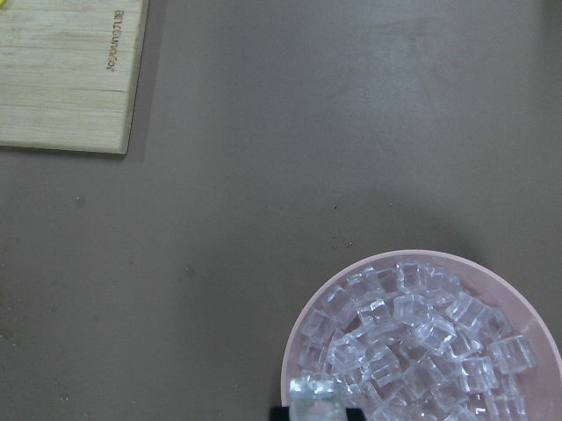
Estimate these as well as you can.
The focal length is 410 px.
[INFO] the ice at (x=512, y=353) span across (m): 0.027
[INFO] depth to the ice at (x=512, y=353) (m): 0.313
